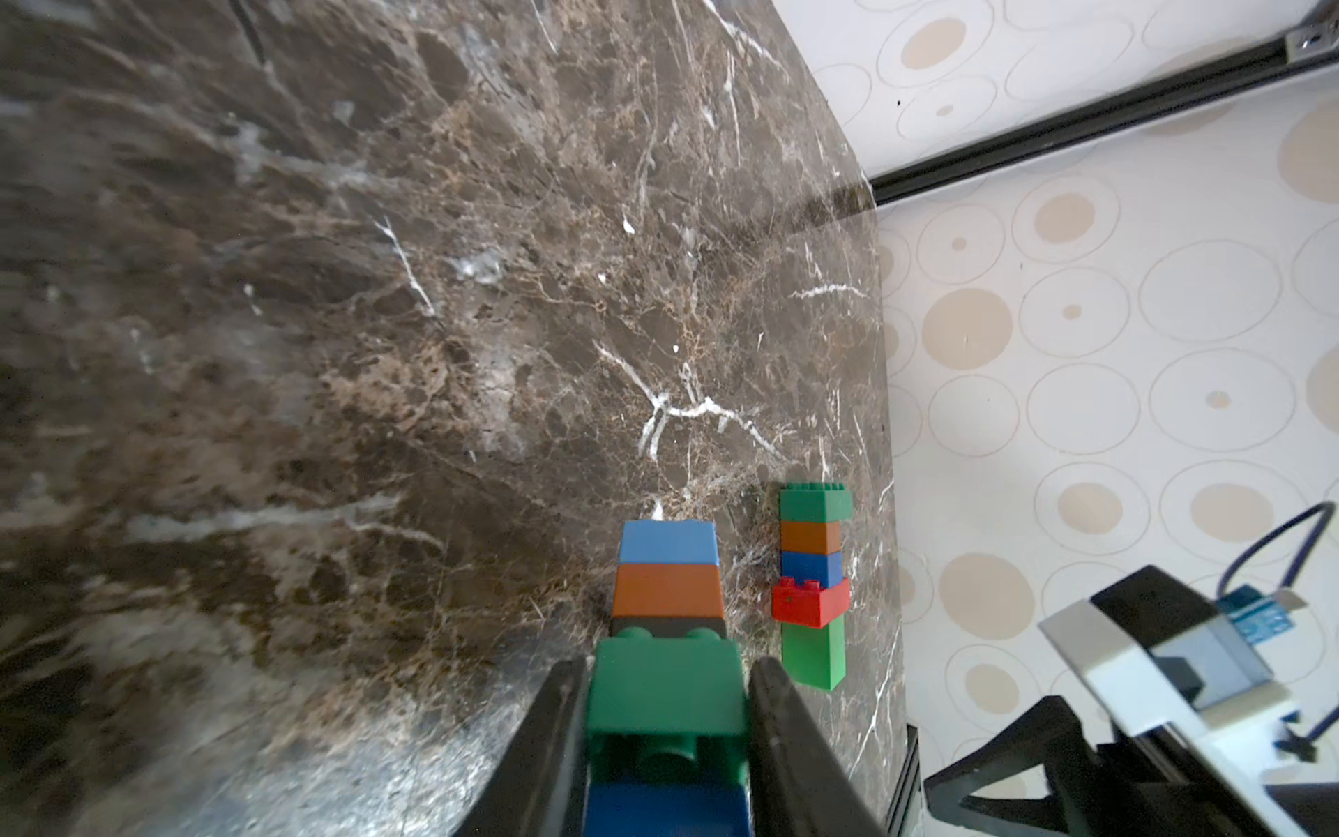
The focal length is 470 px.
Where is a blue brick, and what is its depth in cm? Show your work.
Position in the image: (657, 542)
Opposite edges: (622, 540), (716, 543)
Apparent span = √((716 − 622)² + (543 − 540)²) = 94 px
Real span ≈ 2.5 cm
Distance = focal length × real span ÷ apparent span = 470 × 2.5 ÷ 94 = 12.5 cm
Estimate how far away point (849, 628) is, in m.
0.433
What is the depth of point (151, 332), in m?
0.090
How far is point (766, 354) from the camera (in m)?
0.323
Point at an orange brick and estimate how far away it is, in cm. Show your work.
Position in the image: (653, 588)
Opposite edges: (615, 590), (721, 590)
Apparent span = 721 − 615 = 106 px
Real span ≈ 2.5 cm
Distance = focal length × real span ÷ apparent span = 470 × 2.5 ÷ 106 = 11.1 cm
